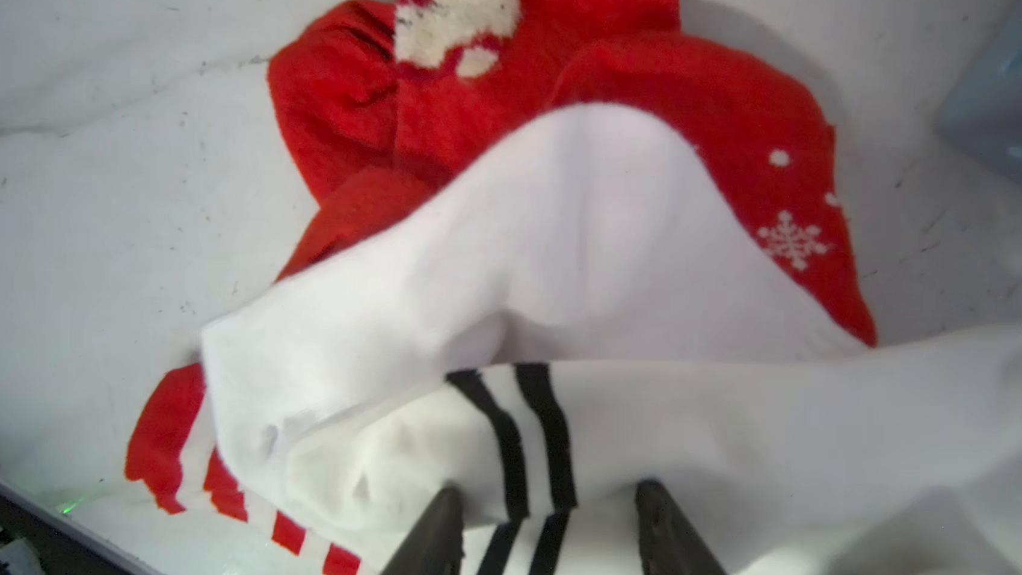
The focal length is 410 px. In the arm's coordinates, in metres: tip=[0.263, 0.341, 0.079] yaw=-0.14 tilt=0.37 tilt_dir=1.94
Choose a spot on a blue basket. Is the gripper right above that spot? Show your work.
Blue basket: pixel (1017, 109)
Where the gripper would land: (549, 508)
Error right in the image: about 0.102 m
Error up in the image: about 0.087 m
Image right, in the arm's axes = (cos(yaw), sin(yaw)) = (cos(-0.14), sin(-0.14)) = (0.990, -0.140)
Image up, in the arm's axes = (-sin(yaw), cos(yaw)) = (0.140, 0.990)
Move = error right * image right + error up * image up = 0.102 * (0.990, -0.140) + 0.087 * (0.140, 0.990) = (0.113, 0.072) m
New position = tip + move = (0.263, 0.341) + (0.113, 0.072) = (0.376, 0.413) m
Distance to move = sqrt(0.113^2 + 0.072^2) = 0.134 m
Lined up (within 0.02 m)? 0.134 >= 0.02, so no
